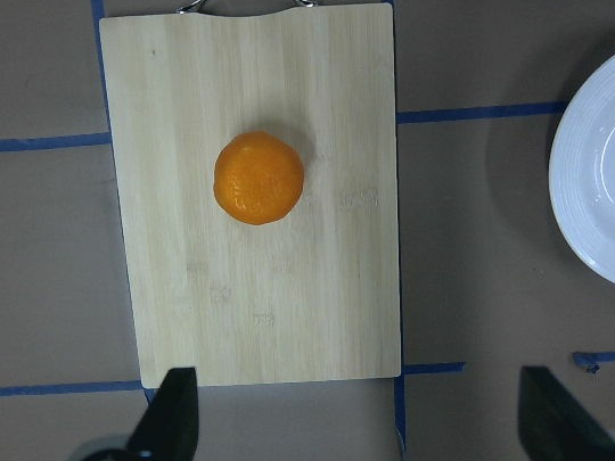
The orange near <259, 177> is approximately 6.9 cm in width.
